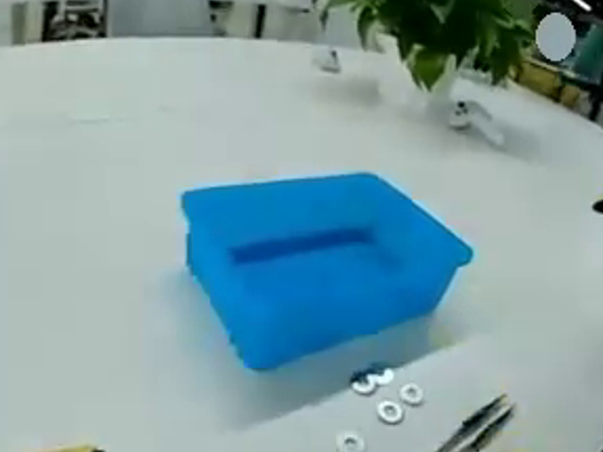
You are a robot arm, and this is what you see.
(1) Find the distance between the potted plant at pixel column 433, row 11 and the camera.
a. 110.3 centimeters b. 59.3 centimeters
Solution: b
(2) Find the distance between the point at column 215, row 375 and the camera.
a. 22.9 centimeters b. 2.5 centimeters c. 5.3 centimeters d. 11.0 centimeters
Solution: a
(3) Find the distance between the container at pixel column 322, row 257 and the camera.
a. 33.5 centimeters b. 55.5 centimeters c. 20.2 centimeters
Solution: a
(4) Find the distance between the point at column 477, row 396 and the camera.
a. 14.9 centimeters b. 24.6 centimeters c. 67.2 centimeters d. 40.7 centimeters
Solution: b
(5) Find the distance between the point at column 116, row 360 and the camera.
a. 226.0 centimeters b. 104.2 centimeters c. 22.2 centimeters d. 48.0 centimeters
Solution: c
(6) Find the distance between the point at column 215, row 343 and the camera.
a. 24.8 centimeters b. 14.3 centimeters
Solution: a
(7) What's the depth of the point at column 538, row 402 in this frame?
a. 13.1 centimeters b. 24.7 centimeters
Solution: b
(8) For the log: distance between the potted plant at pixel column 433, row 11 and the container at pixel column 322, row 257?
a. 126.8 centimeters b. 28.6 centimeters c. 47.0 centimeters d. 77.2 centimeters
Solution: c
